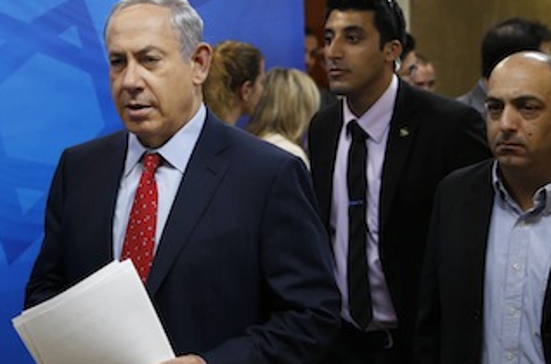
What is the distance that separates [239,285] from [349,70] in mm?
1412

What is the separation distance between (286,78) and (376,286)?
133 centimetres

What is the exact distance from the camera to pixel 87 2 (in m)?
4.77

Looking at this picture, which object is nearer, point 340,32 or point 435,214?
point 435,214

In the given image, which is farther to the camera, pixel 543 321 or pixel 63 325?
pixel 543 321

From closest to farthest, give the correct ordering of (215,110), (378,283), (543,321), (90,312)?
(90,312)
(543,321)
(378,283)
(215,110)

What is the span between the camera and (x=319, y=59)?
8.08m

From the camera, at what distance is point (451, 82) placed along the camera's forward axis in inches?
338

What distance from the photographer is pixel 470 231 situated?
3141 millimetres

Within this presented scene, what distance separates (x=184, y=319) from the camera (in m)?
2.70

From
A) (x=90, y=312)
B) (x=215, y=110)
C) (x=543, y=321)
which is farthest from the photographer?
(x=215, y=110)

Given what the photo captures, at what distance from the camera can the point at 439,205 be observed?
330 cm

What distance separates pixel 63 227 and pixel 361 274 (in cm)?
123

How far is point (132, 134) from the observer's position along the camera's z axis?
9.49ft

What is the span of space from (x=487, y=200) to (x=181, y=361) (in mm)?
967

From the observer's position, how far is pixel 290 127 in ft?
16.5

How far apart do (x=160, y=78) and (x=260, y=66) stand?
227cm

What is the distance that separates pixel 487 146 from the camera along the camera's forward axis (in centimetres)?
408

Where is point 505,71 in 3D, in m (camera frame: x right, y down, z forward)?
(0.54, -0.26, 3.11)

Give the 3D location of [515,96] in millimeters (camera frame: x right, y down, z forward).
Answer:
(554, -198, 3064)

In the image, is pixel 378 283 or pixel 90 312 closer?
pixel 90 312

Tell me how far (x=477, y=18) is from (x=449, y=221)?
5.71m

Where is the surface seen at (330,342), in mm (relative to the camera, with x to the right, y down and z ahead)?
(116, 341, 2809)
